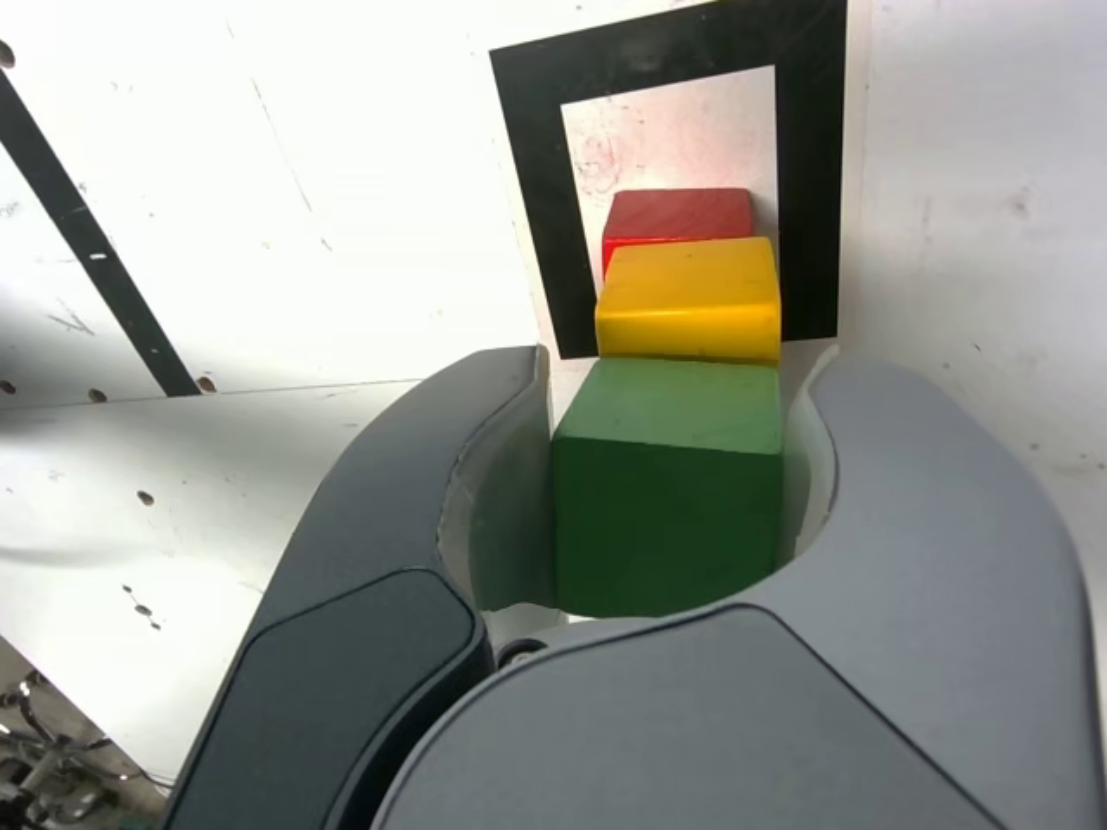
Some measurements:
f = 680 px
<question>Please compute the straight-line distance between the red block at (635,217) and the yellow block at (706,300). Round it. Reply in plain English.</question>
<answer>Straight-line distance, the red block at (635,217) to the yellow block at (706,300): 6 centimetres.</answer>
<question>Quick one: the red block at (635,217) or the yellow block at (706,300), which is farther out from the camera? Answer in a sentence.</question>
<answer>Of the yellow block at (706,300) and the red block at (635,217), the more remote from the camera is the red block.</answer>
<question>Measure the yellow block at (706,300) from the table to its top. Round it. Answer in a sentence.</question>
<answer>As it sits, the yellow block at (706,300) is 9 centimetres tall.</answer>
